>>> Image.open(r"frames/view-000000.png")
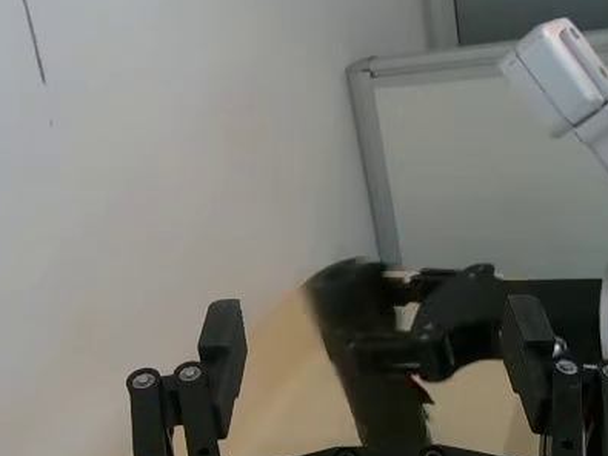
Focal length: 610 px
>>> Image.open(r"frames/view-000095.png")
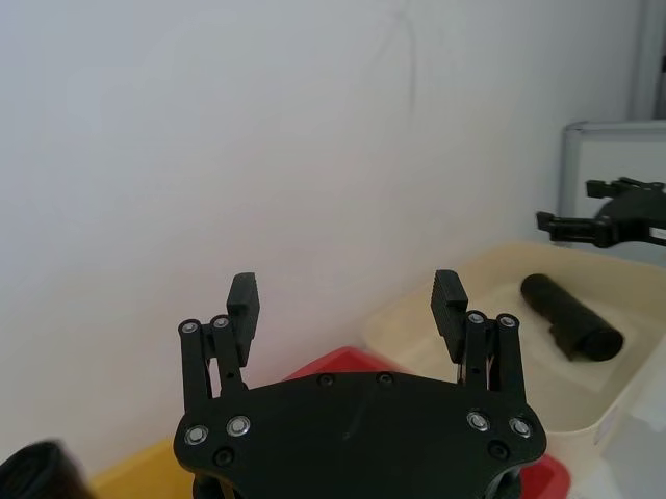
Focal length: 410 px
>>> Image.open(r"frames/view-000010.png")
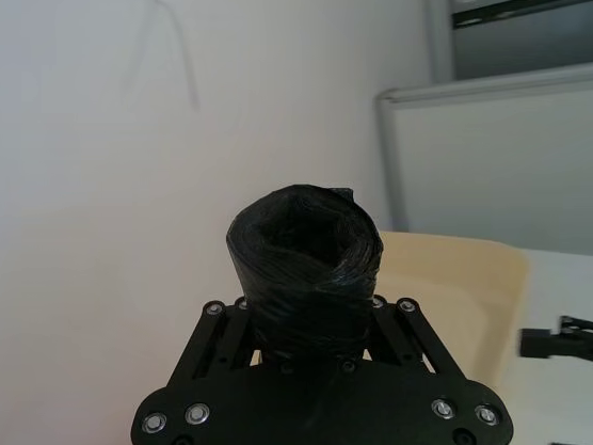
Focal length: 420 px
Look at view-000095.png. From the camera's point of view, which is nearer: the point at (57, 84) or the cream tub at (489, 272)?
The point at (57, 84).
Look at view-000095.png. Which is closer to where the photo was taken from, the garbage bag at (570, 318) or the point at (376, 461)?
The point at (376, 461).
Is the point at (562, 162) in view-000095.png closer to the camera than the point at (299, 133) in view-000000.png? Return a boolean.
False
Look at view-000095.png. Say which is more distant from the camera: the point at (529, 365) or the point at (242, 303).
The point at (529, 365).
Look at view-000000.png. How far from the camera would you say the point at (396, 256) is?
92.4 centimeters.
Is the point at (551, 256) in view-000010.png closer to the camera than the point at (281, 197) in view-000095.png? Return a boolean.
False
